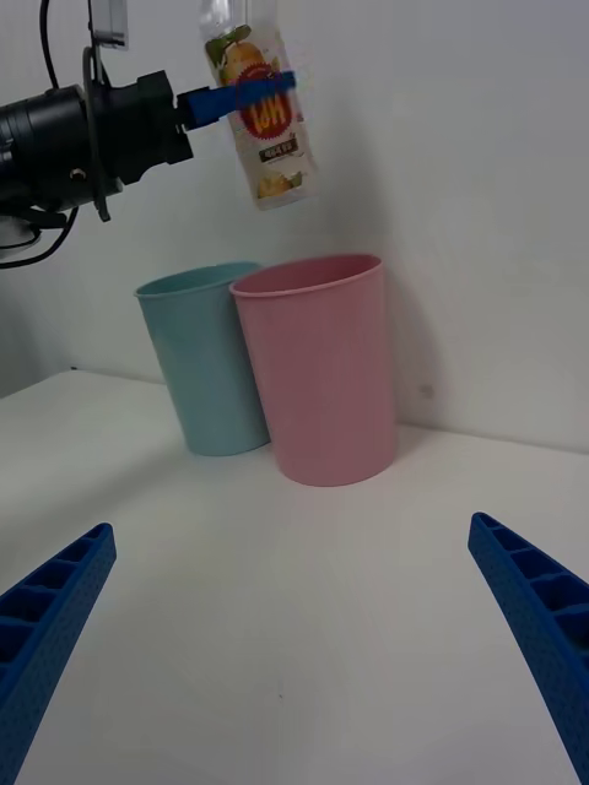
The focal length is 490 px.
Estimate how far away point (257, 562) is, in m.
0.449
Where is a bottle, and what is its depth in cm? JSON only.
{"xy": [264, 112], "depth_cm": 37.2}
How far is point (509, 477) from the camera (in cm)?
49.3
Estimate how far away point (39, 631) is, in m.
0.104
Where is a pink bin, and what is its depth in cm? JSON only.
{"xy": [327, 367], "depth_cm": 46.4}
